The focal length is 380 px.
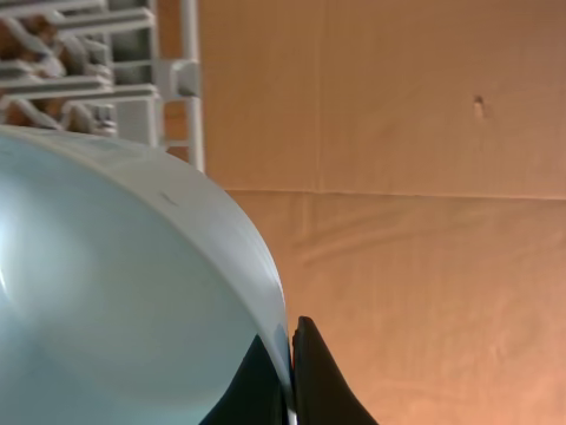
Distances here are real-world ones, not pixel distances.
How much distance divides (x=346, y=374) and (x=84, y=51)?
0.541 meters

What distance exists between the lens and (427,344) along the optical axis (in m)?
0.544

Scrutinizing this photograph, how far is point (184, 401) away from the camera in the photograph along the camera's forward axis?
138 mm

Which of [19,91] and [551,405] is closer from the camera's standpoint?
[19,91]

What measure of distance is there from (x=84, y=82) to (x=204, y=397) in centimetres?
20.2

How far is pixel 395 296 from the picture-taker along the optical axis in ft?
1.776

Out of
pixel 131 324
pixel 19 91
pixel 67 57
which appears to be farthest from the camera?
pixel 67 57

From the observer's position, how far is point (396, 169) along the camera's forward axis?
503 millimetres

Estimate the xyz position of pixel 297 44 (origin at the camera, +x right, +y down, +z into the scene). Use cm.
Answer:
(1.9, -22.1, 50.1)

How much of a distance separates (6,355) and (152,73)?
0.889ft

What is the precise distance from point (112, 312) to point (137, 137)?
0.252 m

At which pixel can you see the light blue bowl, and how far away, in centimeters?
[48, 272], 12.8 centimeters

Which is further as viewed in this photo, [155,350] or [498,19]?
[498,19]

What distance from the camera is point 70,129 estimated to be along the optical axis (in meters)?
0.306

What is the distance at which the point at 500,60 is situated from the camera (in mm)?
446

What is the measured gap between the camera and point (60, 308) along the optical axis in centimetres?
13.3

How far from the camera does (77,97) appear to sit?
0.992 feet

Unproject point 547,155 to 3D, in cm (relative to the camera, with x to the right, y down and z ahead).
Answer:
(31.5, -6.8, 45.5)
